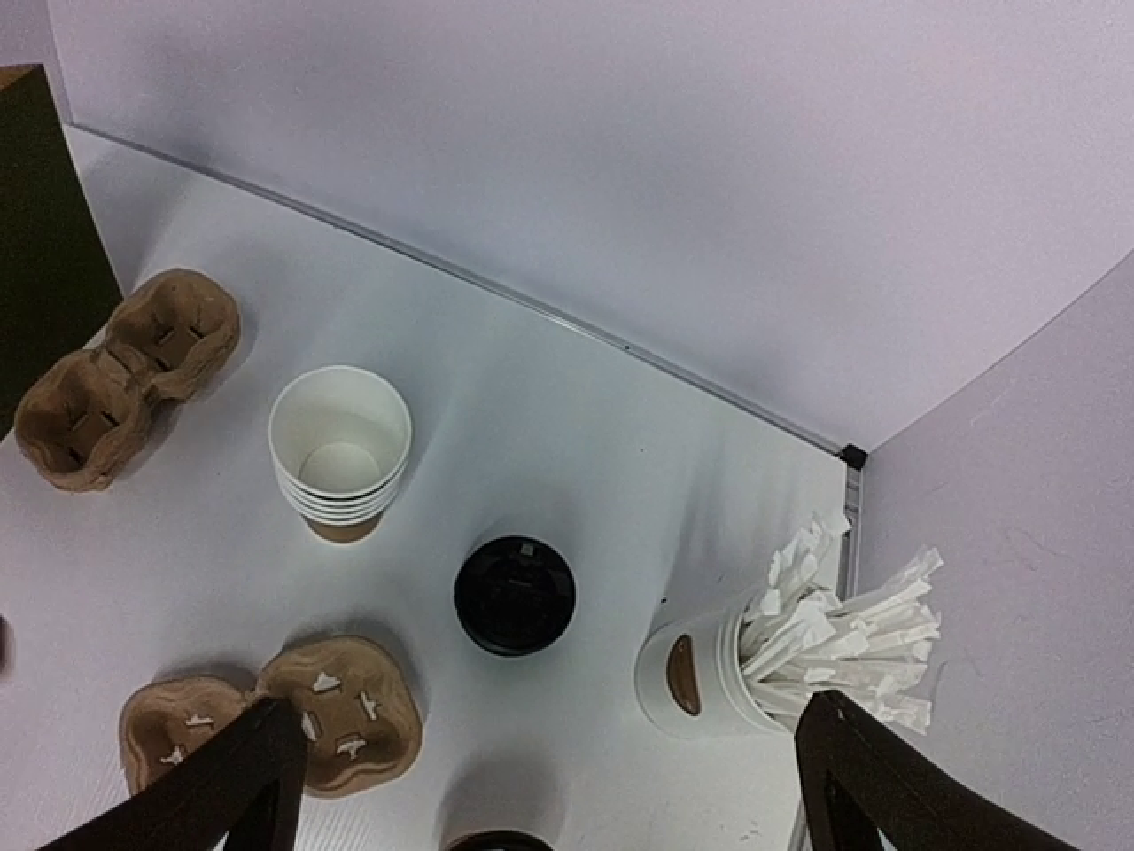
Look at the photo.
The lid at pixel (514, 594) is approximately 8.8 centimeters in width.
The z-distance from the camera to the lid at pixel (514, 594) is 43.4 centimeters.
